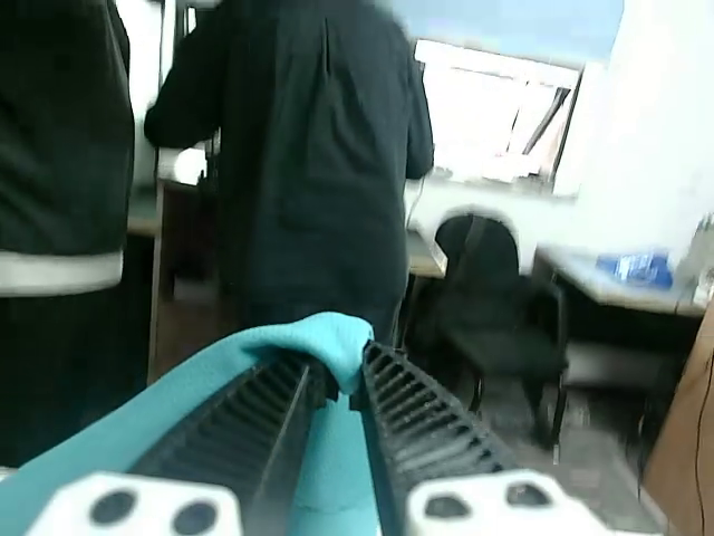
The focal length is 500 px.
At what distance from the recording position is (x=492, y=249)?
2017 mm

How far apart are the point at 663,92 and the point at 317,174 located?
6.545 feet

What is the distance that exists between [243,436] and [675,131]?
260.3cm

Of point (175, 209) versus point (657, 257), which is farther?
point (657, 257)

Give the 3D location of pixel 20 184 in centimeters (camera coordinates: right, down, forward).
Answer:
(-48.9, -11.7, 70.8)

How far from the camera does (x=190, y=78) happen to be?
2.693ft

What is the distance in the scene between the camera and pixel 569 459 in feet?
6.202

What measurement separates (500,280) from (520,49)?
96.5cm

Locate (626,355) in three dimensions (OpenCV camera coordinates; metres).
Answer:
(1.113, 0.377, 2.184)

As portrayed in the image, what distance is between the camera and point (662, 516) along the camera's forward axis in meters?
1.673

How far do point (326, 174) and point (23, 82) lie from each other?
424 mm

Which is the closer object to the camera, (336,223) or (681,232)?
(336,223)

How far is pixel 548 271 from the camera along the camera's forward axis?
2.138 m

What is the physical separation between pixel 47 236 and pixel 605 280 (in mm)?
1790

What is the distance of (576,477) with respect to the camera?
1801mm

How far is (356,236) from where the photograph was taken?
870 millimetres

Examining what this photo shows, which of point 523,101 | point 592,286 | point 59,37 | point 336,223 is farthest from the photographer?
point 523,101

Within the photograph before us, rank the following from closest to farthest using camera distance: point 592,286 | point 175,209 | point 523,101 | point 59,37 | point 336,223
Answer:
1. point 59,37
2. point 336,223
3. point 175,209
4. point 592,286
5. point 523,101

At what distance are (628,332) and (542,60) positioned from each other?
1198mm

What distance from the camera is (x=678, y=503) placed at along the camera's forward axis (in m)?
1.685

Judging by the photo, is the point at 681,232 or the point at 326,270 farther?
the point at 681,232

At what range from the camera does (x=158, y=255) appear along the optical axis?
122.8 cm

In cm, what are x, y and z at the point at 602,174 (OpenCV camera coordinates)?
(104.7, -41.9, 226.0)
